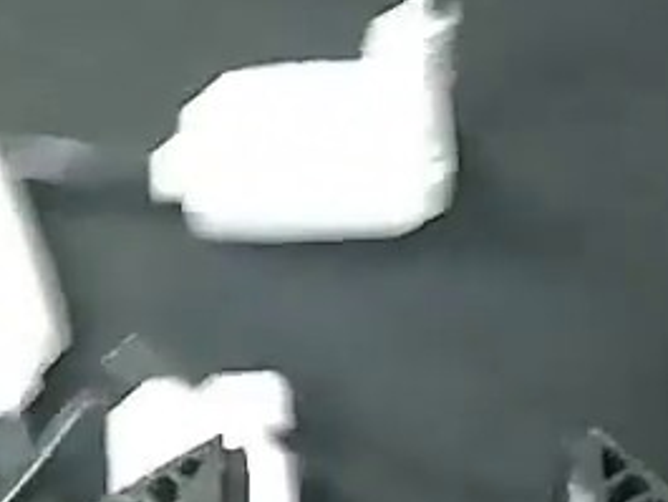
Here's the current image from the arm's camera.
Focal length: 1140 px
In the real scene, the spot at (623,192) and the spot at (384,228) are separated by 5.2 cm, point to point.
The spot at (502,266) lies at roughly 24.3 cm from the camera.
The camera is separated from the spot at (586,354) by 23.4 cm.
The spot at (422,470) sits 22.9 cm from the camera.
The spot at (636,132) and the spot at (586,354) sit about 5.2 cm from each other.
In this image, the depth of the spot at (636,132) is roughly 25.1 cm.
